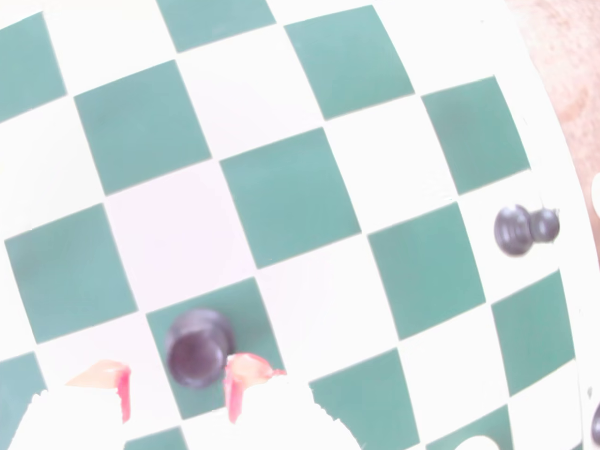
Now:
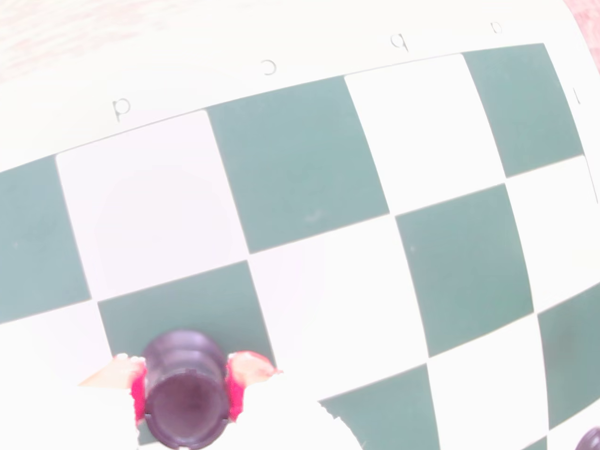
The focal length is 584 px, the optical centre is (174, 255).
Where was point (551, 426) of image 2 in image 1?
[461, 193]
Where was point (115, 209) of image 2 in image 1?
[85, 38]
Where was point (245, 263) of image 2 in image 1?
[175, 62]
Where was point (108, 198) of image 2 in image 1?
[80, 32]
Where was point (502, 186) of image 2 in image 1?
[373, 7]
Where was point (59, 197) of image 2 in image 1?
[47, 35]
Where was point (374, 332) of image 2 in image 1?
[276, 103]
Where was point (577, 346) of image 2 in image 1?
[470, 127]
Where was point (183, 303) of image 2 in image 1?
[133, 91]
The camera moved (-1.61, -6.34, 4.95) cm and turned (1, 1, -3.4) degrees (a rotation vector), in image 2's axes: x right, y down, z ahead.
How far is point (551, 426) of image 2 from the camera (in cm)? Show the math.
Match in image 1: (461, 193)
Lens distortion: too large to triangulate
Depth ≈ 12.7 cm
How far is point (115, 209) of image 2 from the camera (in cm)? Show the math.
Match in image 1: (85, 38)
Lens distortion: too large to triangulate
Depth ≈ 13.9 cm
